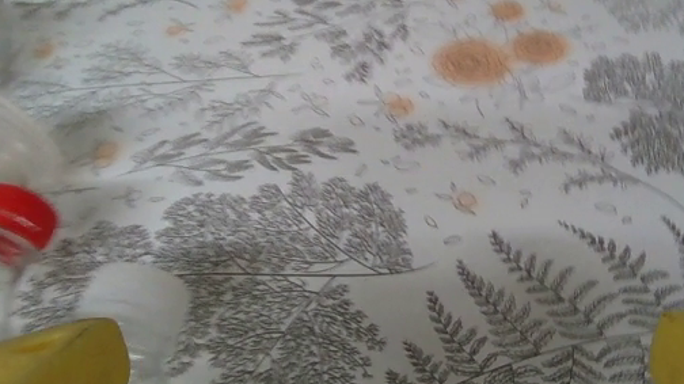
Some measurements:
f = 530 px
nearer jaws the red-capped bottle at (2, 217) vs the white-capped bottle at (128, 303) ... the white-capped bottle
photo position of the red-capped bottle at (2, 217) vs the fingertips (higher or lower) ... higher
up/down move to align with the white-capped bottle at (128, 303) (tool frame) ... down 4.3 cm
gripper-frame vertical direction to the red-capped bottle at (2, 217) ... down
